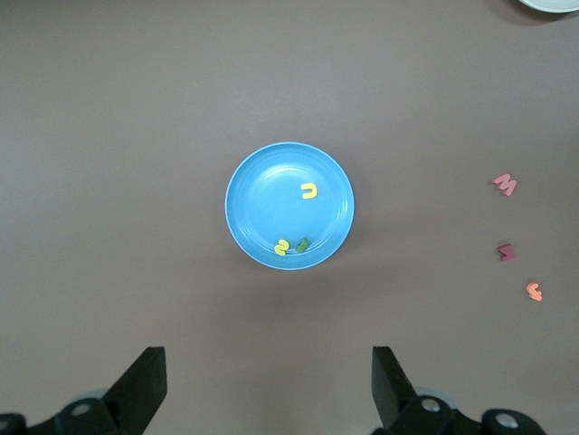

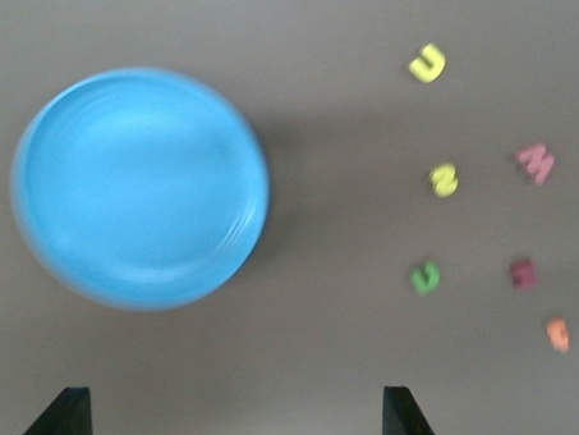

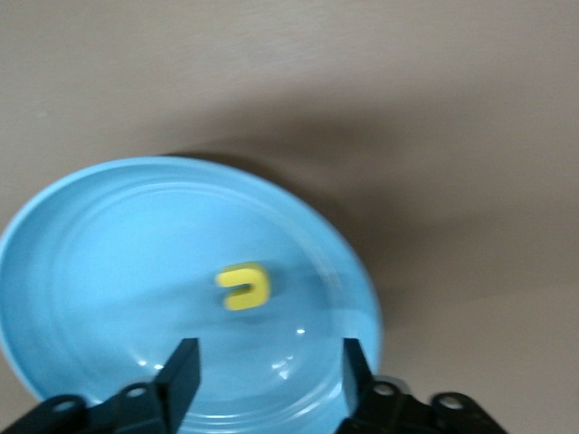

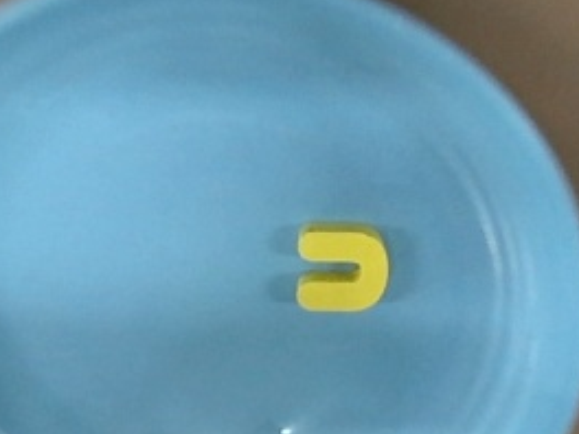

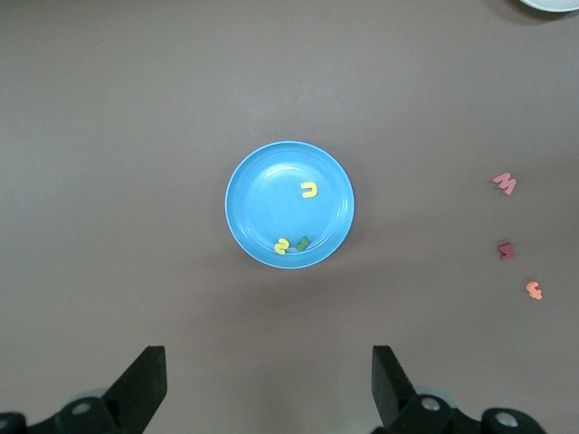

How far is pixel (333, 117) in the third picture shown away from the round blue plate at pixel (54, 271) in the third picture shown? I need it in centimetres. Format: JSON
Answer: {"result_cm": 16.4}
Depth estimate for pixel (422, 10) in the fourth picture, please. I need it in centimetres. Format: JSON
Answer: {"result_cm": 21.8}
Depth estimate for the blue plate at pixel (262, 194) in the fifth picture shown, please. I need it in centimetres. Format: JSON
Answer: {"result_cm": 55.4}
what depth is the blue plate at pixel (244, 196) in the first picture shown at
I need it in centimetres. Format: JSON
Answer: {"result_cm": 54.9}
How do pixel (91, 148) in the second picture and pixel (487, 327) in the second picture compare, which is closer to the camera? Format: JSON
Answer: {"result": "pixel (91, 148) in the second picture"}
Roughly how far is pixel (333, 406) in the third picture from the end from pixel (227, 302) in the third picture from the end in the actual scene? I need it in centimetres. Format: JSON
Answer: {"result_cm": 8.6}
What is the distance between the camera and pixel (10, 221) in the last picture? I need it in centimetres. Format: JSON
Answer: {"result_cm": 57.1}
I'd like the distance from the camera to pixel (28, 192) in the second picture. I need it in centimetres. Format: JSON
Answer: {"result_cm": 38.4}
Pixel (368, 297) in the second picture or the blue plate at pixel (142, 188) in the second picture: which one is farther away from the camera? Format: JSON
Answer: {"result": "pixel (368, 297) in the second picture"}
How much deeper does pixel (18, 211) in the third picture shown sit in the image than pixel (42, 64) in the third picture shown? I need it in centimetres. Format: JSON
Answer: {"result_cm": 2.7}
